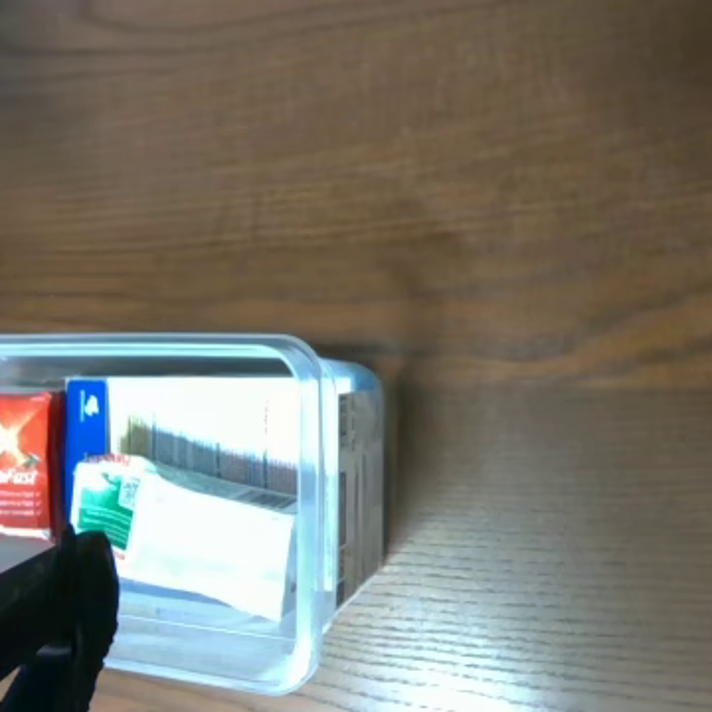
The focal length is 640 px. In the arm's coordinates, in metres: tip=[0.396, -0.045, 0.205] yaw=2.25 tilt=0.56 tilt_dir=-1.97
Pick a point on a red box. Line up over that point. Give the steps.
Red box: at (8, 422)
Spot straight below the gripper: (566, 455)
Gap right in the picture ≈ -0.277 m
Gap up in the picture ≈ 0.012 m
Picture right, in the arm's axes = (cos(yaw), sin(yaw)) = (cos(2.25), sin(2.25)) = (-0.628, 0.778)
Picture up, in the arm's axes = (-sin(yaw), cos(yaw)) = (-0.778, -0.628)
Move = gap right × picture right + gap up × picture up = -0.277 × (-0.628, 0.778) + 0.012 × (-0.778, -0.628) = (0.165, -0.223) m
Goal = tip + move = (0.396, -0.045) + (0.165, -0.223) = (0.561, -0.268) m
Distance to move = √(0.165² + (-0.223)²) = 0.277 m
Already lined up (within 0.02 m)? 0.277 ≥ 0.02, so no
